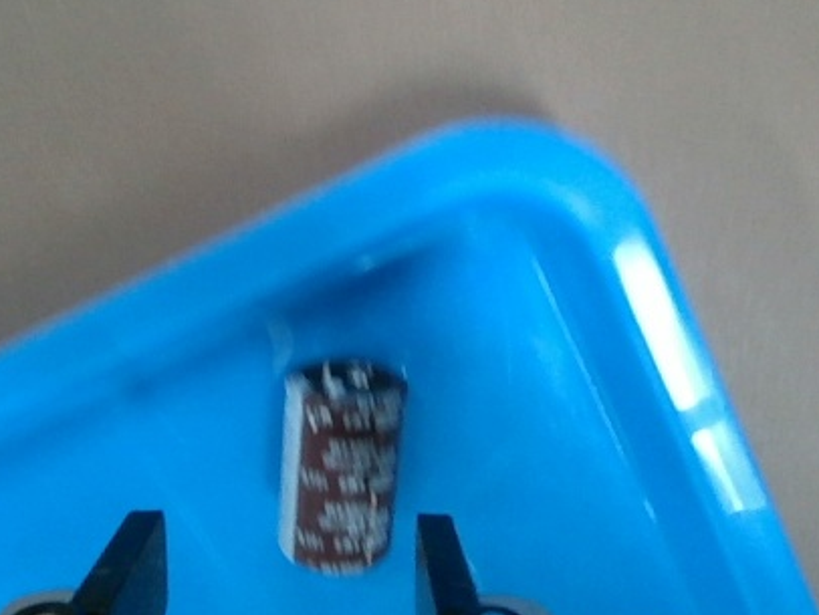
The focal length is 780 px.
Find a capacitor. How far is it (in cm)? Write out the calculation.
Pixel: (341, 402)
Edges: (328, 571), (349, 360)
Apparent size = √((349 − 328)² + (571 − 360)²) = 212 px
Actual size ≈ 5.1 cm
Depth = focal length × actual size / apparent size = 780 × 5.1 / 212 = 18.8 cm
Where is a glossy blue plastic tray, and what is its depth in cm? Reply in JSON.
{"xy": [485, 261], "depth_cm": 19.6}
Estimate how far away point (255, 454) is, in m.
0.213
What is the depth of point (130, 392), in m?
0.212
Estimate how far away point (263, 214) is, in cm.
20.1
